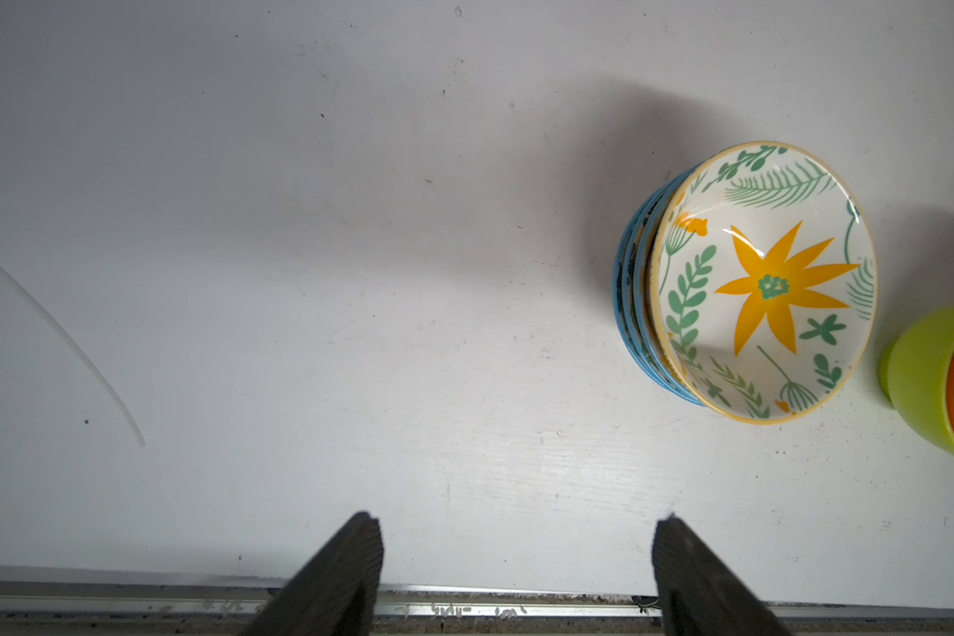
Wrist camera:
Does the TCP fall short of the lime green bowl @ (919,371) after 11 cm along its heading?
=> Yep.
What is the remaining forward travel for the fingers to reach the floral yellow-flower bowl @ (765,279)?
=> 14.0 cm.
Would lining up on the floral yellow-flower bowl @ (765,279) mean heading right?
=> Yep.
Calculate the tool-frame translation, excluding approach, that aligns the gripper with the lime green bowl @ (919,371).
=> 27.8 cm to the right, 5.7 cm down.
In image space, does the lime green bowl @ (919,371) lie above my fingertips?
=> Yep.
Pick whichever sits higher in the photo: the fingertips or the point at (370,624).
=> The fingertips.
